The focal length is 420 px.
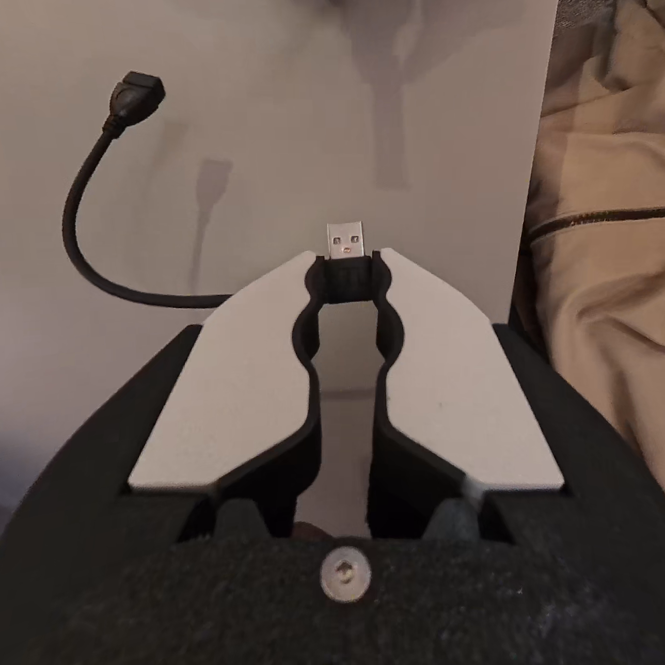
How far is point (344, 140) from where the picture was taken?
0.236 m

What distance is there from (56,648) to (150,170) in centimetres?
26.9

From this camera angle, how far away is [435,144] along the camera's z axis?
0.732 ft

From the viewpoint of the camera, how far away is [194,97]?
26.6cm

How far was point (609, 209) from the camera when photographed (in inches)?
10.67

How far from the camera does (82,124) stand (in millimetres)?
282

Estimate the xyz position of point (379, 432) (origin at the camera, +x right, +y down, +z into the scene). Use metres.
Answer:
(0.009, 0.016, 0.074)

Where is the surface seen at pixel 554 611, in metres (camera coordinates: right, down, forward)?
(0.025, 0.030, 0.049)

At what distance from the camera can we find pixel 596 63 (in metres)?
0.299

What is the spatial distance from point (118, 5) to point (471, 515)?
0.407m

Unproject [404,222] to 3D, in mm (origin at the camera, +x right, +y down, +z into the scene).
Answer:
(41, -62, 220)

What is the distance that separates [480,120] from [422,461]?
219mm

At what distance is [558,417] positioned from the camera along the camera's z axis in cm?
7.3

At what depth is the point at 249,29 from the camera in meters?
0.266

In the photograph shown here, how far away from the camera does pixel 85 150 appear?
10.94 inches

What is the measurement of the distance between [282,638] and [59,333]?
26.1cm
